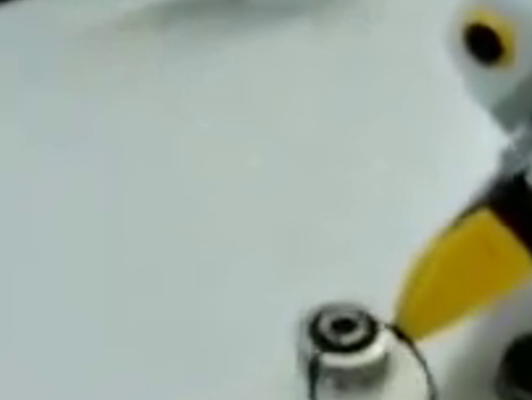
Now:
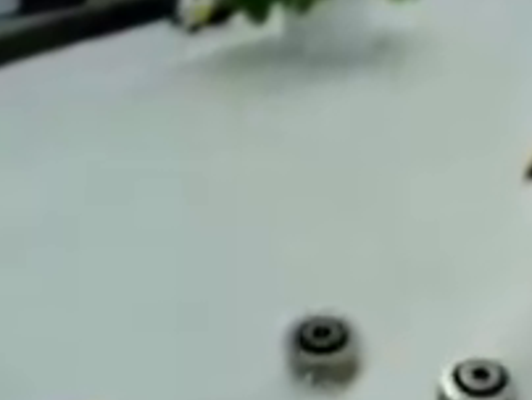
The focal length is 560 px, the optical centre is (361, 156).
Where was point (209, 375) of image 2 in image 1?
[201, 392]
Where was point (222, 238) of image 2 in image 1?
[186, 212]
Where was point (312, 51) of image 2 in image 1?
[254, 1]
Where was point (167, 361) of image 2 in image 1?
[144, 378]
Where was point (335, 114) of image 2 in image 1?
[292, 64]
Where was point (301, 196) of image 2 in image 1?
[271, 156]
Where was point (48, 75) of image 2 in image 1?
out of view
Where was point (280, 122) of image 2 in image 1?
[231, 75]
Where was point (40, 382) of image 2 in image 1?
out of view
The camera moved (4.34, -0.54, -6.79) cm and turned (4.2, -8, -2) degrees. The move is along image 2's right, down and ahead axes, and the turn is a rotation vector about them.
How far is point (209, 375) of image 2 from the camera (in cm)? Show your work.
Same point in image 1: (201, 392)
Lens distortion: too large to triangulate
Depth: about 29.3 cm
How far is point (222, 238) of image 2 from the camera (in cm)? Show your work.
Same point in image 1: (186, 212)
Lens distortion: too large to triangulate
Depth: about 42.6 cm
